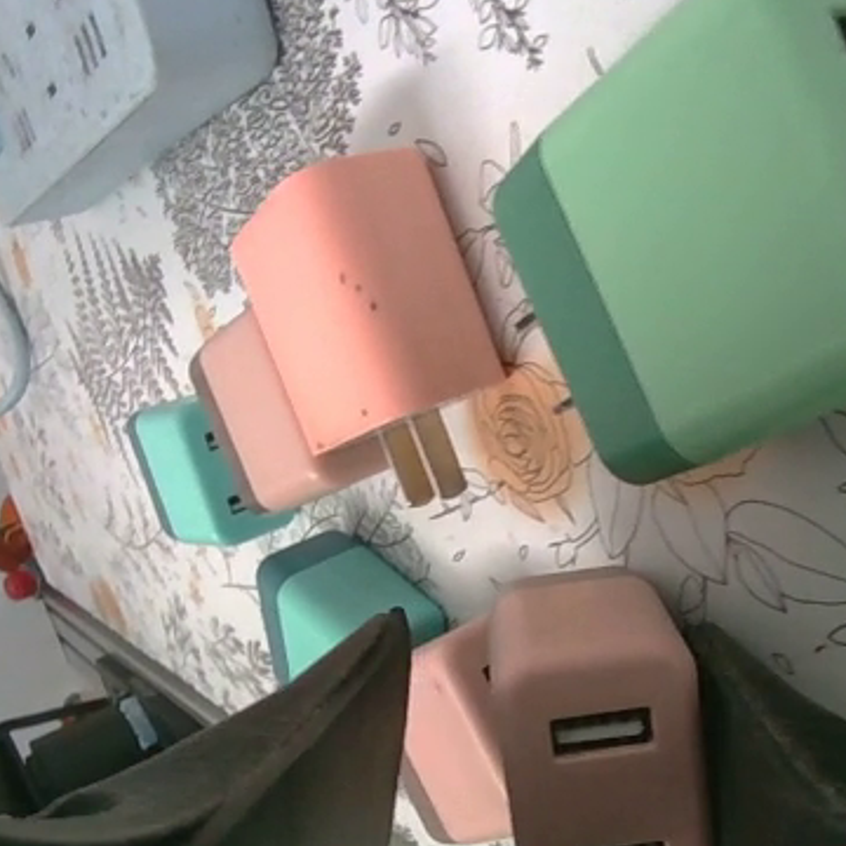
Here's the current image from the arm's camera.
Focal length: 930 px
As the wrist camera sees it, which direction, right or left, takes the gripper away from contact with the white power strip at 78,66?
right
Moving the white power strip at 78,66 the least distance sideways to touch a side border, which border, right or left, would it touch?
left
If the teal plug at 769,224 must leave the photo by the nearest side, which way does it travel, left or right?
right
